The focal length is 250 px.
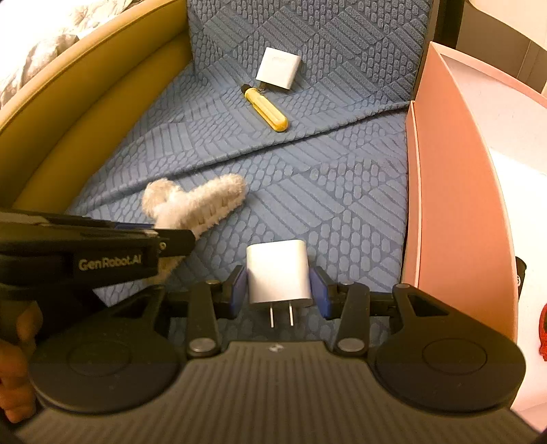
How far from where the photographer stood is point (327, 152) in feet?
0.81

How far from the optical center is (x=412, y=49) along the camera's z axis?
213 millimetres

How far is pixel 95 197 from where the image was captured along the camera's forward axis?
0.706 feet

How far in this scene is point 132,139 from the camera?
27.1cm

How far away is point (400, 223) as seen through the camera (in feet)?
0.63

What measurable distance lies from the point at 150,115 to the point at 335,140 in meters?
0.24

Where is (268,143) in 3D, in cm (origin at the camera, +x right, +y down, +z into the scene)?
(-1.3, -8.2, 25.5)

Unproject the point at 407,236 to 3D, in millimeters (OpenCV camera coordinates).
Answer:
(102, 11, 186)

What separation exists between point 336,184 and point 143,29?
303 mm

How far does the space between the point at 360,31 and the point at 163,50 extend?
0.860 ft

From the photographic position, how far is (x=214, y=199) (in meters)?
0.18

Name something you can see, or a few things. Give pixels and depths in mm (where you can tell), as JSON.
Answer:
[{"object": "flat white square charger", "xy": [279, 71], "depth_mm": 273}, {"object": "yellow-handled screwdriver", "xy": [267, 109], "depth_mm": 270}, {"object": "blue textured cushion", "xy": [307, 204], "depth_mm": 208}, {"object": "tall pink cardboard box", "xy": [454, 191]}]

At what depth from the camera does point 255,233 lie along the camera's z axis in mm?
192

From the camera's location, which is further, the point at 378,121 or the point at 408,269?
the point at 378,121

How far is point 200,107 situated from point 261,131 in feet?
0.37

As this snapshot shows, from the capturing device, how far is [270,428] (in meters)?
0.04

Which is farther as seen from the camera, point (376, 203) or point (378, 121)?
point (378, 121)

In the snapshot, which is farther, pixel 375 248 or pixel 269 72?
pixel 269 72
